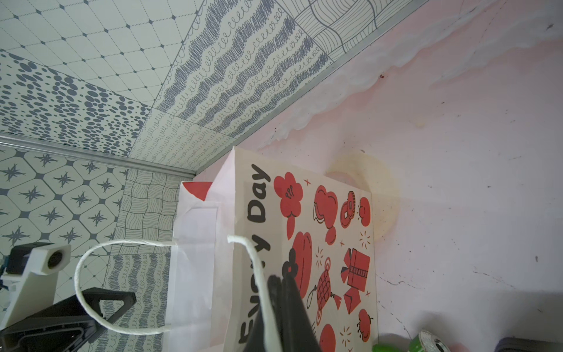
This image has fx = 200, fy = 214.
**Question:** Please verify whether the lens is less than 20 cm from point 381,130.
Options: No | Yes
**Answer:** No

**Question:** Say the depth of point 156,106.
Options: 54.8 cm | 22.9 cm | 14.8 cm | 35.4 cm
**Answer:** 54.8 cm

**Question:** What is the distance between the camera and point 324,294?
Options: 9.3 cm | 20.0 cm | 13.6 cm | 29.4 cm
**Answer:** 20.0 cm

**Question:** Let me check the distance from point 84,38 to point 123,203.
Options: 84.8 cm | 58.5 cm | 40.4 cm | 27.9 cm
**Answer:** 58.5 cm

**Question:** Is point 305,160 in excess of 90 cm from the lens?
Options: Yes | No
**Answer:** No

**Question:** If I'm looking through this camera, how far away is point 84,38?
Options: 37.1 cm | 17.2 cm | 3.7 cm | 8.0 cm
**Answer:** 37.1 cm

